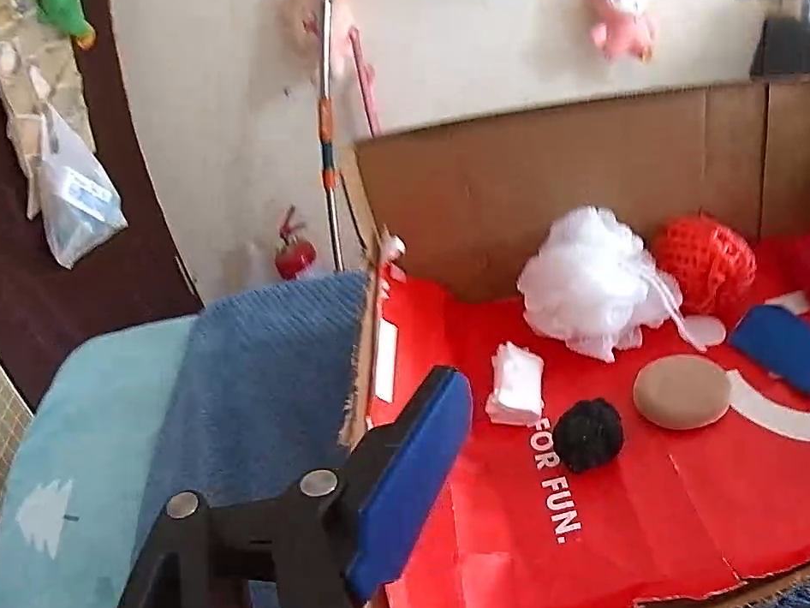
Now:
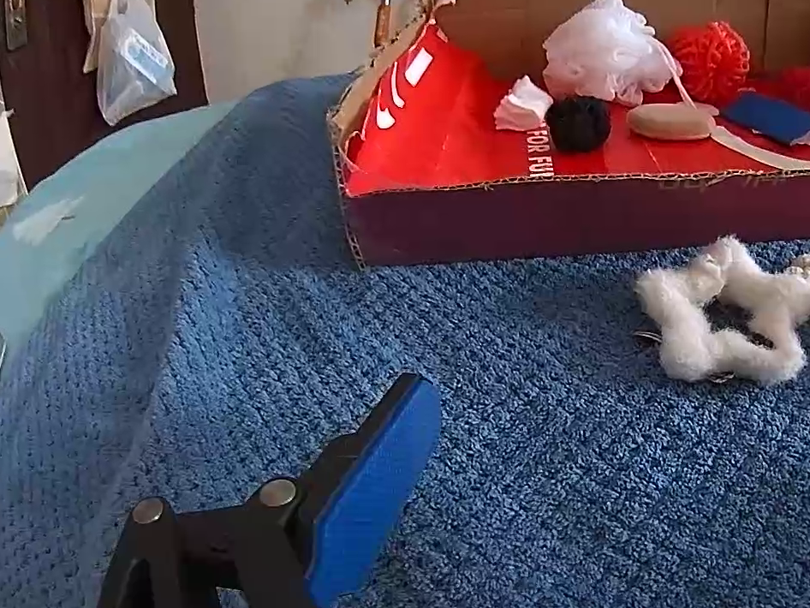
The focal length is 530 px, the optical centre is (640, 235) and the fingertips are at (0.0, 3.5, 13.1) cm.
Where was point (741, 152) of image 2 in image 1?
[763, 424]
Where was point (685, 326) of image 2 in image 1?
out of view
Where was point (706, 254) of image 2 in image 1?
out of view
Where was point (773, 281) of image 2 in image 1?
out of view
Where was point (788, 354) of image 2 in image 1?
out of view
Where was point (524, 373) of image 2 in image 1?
out of view
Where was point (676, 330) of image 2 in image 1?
out of view
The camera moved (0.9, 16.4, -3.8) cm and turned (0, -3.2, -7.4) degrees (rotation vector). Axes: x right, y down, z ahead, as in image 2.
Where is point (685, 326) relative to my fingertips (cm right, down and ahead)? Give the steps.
In image 1: out of view, so can't triangulate
Depth by eye ~ 17.1 cm
Right of the camera = (x - centre x) * depth / focal length = (685 - 640) * 17.1 / 530 = 1.5 cm
Down from the camera = (y - centre y) * depth / focal length = (326 - 235) * 17.1 / 530 = 2.9 cm
From the fingertips = (right, down, depth) - fingertips = (1.5, 2.9, 17.1) - (0.0, 3.5, 13.1) = (1.5, -0.6, 4.0) cm
Between the fingers? no
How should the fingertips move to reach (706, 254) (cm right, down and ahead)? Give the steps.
In image 1: out of view, so can't triangulate
Depth by eye ~ 19.6 cm
Right of the camera = (x - centre x) * depth / focal length = (706 - 640) * 19.6 / 530 = 2.4 cm
Down from the camera = (y - centre y) * depth / focal length = (254 - 235) * 19.6 / 530 = 0.7 cm
From the fingertips = (right, down, depth) - fingertips = (2.4, 0.7, 19.6) - (0.0, 3.5, 13.1) = (2.4, -2.8, 6.5) cm
Between the fingers? no
